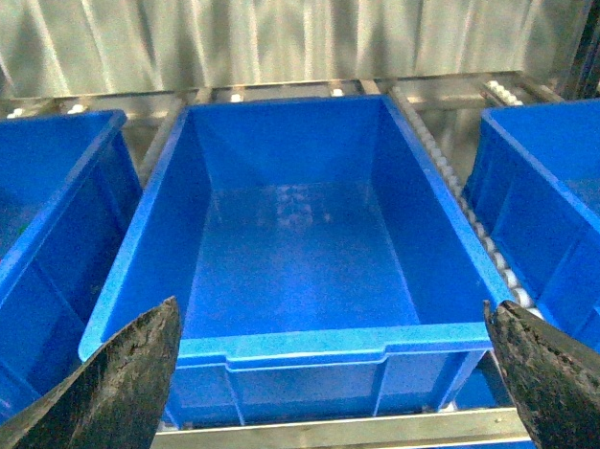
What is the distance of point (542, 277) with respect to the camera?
0.500 metres

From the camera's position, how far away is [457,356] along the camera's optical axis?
32.4cm

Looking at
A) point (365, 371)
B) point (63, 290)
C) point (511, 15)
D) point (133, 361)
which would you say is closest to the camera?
point (133, 361)

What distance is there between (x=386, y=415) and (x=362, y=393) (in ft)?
0.216

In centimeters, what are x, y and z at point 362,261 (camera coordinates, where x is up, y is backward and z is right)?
(-5.9, -60.1, 9.9)

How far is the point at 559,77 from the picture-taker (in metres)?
1.008

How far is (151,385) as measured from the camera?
85mm

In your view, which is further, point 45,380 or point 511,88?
point 511,88

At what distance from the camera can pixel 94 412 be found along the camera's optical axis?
67mm

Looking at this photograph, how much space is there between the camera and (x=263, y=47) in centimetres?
117.3

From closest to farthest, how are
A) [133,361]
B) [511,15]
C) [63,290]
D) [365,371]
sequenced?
1. [133,361]
2. [365,371]
3. [63,290]
4. [511,15]

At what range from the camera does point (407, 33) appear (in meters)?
1.158

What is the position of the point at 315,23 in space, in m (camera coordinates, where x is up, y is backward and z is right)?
(0.601, -1.140, 0.047)

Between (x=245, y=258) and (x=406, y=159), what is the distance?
0.290 meters

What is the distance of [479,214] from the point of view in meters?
0.668

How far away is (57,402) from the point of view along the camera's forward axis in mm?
65

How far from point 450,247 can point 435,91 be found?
37.18 inches

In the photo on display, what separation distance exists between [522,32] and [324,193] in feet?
3.033

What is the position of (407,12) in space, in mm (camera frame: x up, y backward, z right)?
(628, -1129, 319)

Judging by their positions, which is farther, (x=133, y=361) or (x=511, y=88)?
(x=511, y=88)

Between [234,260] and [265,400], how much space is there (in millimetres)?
282
